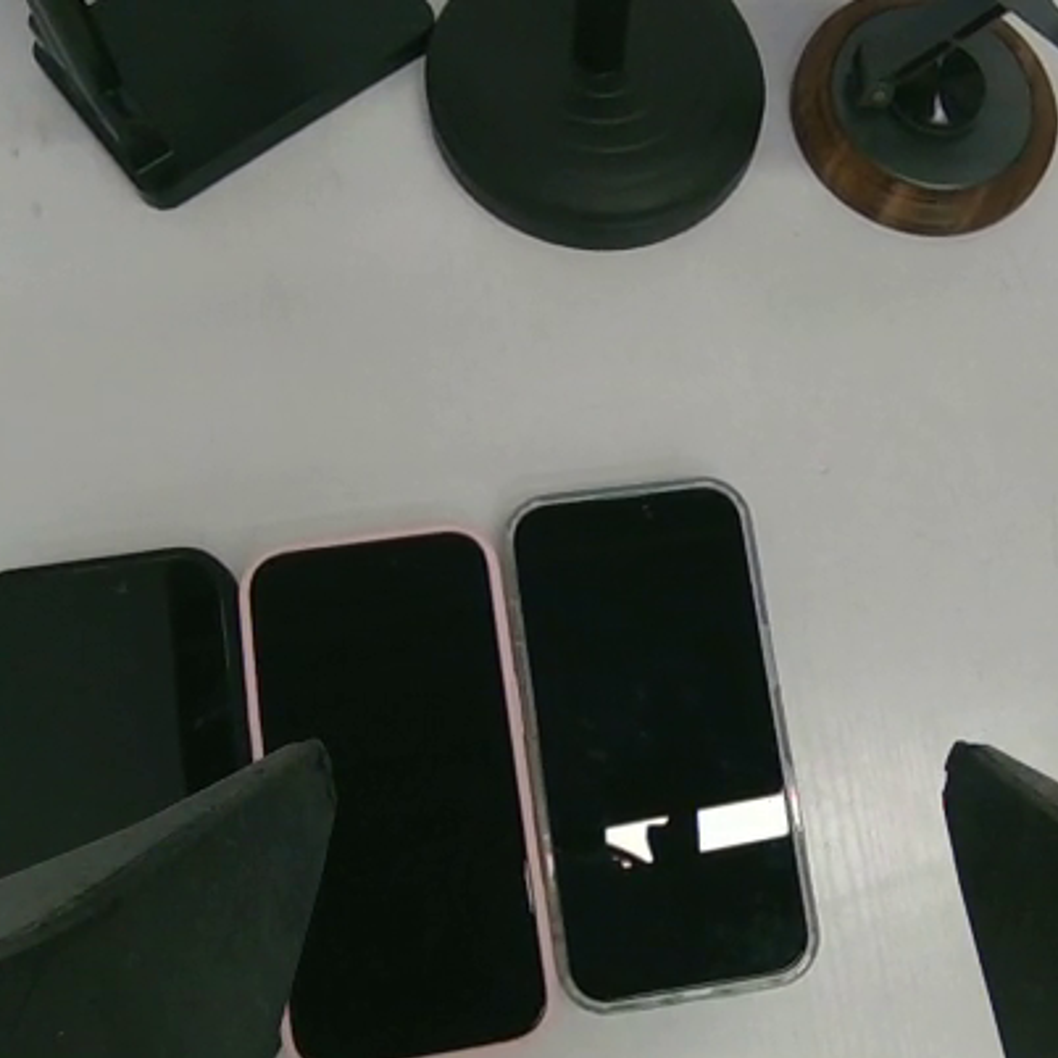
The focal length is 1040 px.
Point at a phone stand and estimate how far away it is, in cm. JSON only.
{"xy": [598, 119], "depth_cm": 33.0}
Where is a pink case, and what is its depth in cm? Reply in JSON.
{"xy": [498, 593], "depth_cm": 30.5}
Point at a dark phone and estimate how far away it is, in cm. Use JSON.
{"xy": [101, 664], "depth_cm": 29.1}
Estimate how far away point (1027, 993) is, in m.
0.117
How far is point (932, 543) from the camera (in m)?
0.330
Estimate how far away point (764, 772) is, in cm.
30.5
